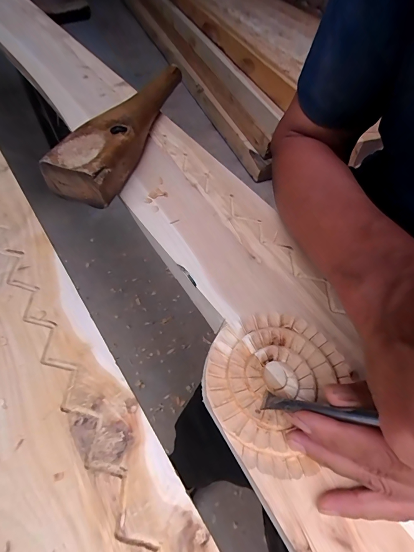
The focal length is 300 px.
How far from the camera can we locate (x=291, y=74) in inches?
45.04

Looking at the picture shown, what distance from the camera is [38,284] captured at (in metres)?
0.270

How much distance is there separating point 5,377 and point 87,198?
0.176 meters

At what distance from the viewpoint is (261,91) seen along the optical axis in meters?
1.232

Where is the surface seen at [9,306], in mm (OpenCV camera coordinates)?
(-167, 25, 256)

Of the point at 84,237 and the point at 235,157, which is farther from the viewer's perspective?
the point at 235,157

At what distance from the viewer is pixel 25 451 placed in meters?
0.201

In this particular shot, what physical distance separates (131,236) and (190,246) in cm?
81.4

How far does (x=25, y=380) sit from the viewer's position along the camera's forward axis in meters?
0.226

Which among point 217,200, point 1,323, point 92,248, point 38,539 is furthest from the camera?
point 92,248

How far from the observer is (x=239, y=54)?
4.330 feet

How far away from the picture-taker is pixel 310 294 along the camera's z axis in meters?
0.284

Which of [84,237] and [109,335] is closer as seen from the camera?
[109,335]

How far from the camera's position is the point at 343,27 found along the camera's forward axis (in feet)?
0.788

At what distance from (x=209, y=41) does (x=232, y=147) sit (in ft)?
2.132

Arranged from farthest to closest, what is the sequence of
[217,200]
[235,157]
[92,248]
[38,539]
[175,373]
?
[235,157], [92,248], [175,373], [217,200], [38,539]

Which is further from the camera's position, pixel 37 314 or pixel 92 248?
pixel 92 248

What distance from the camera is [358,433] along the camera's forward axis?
170mm

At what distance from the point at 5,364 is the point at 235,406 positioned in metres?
0.178

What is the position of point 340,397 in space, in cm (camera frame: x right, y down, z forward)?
(7.9, 7.3, 18.0)

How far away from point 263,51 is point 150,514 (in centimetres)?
155.8

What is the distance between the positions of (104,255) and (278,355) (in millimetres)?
877

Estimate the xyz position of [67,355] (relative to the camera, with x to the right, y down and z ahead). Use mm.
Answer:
(-110, 62, 238)
